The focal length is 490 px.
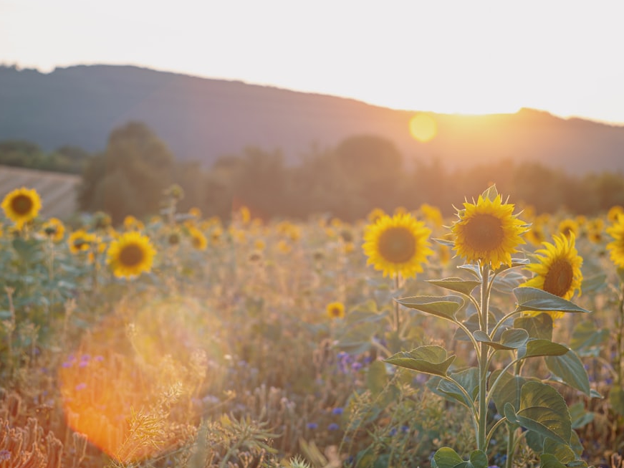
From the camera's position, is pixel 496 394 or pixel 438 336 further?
pixel 438 336

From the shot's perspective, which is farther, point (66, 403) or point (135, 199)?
point (135, 199)

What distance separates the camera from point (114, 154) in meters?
32.7

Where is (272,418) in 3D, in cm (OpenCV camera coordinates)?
(-24, 110, 290)

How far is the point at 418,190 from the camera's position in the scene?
39.4 metres

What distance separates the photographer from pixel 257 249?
21.4 feet

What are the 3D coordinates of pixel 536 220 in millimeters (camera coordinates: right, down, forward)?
(4665, -285, 10263)

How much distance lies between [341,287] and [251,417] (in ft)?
6.50

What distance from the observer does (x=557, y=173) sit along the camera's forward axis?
117ft

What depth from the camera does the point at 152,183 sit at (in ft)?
106

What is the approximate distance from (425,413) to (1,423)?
186 cm

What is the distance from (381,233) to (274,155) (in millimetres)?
38496

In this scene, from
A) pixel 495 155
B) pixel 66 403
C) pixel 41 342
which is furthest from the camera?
pixel 495 155

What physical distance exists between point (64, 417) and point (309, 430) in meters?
1.37

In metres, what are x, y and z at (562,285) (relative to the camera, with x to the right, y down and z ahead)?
(1.00, 0.21, 1.97)

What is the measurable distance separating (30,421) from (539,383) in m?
2.28

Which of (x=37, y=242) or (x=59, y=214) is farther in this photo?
(x=59, y=214)

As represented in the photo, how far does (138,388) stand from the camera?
306 centimetres

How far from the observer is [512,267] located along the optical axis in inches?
68.5

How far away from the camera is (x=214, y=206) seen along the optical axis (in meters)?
33.7

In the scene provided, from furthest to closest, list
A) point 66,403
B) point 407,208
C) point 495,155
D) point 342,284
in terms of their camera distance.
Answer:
point 495,155 → point 407,208 → point 342,284 → point 66,403

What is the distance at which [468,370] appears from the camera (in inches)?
71.5

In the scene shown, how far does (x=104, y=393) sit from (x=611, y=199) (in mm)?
33968
